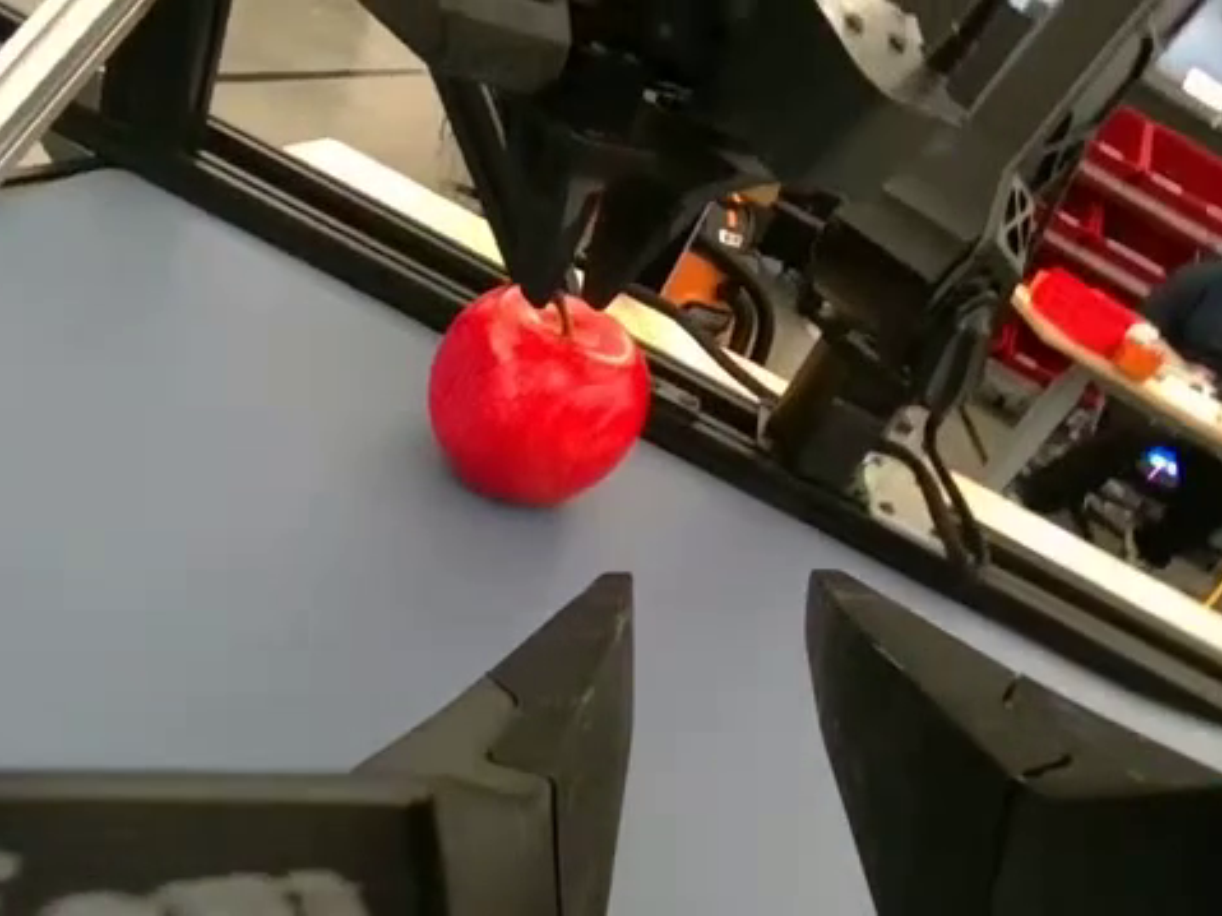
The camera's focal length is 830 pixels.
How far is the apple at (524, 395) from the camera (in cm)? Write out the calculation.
Actual size ≈ 8.0 cm
Opposite edges: (429, 375), (646, 422)
Size in the image = √((646 − 429)² + (422 − 375)²) = 222 px
Distance = focal length × actual size ÷ size in the image = 830 × 8.0 ÷ 222 = 29.9 cm
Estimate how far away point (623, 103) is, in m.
0.214
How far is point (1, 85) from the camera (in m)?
0.313
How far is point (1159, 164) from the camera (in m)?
3.610
